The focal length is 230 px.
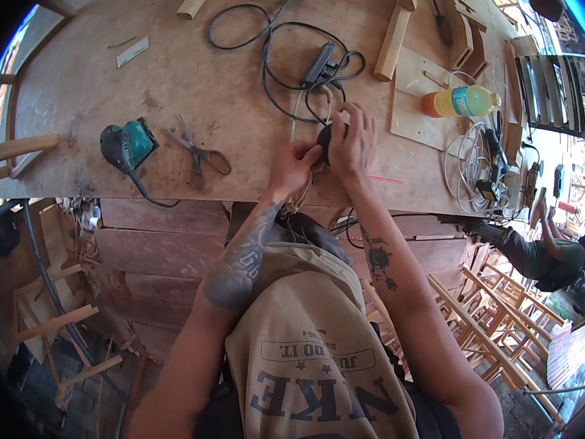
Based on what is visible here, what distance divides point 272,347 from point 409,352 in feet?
0.71

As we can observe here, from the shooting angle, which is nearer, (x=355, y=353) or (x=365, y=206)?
(x=355, y=353)

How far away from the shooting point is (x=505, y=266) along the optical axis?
184.8 cm

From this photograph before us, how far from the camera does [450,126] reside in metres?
0.54

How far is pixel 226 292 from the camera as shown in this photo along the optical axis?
34.2cm

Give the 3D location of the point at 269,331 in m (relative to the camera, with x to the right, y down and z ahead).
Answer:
(-0.030, 0.141, 0.258)

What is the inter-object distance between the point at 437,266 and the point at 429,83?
1669 mm

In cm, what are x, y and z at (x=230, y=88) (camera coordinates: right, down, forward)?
(-14.9, -30.1, 44.2)

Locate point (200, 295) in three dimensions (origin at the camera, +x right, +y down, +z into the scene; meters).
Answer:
(-0.156, 0.125, 0.338)

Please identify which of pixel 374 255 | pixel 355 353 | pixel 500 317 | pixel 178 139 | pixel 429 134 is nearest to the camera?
pixel 355 353

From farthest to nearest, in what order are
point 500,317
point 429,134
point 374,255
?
point 500,317 → point 429,134 → point 374,255

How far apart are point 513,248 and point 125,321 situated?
121.61 inches

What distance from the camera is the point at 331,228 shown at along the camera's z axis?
137.4 cm

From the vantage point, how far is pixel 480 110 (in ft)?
1.09

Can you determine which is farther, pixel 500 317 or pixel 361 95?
pixel 500 317

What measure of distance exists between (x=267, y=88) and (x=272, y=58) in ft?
0.28

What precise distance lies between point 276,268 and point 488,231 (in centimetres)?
85.1

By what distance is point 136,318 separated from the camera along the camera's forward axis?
4.691 feet

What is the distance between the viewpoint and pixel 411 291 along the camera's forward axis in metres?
0.32

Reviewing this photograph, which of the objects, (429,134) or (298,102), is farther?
(429,134)

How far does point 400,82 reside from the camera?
0.48m

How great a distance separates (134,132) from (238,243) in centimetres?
33.5

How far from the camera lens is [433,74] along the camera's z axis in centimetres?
47.5
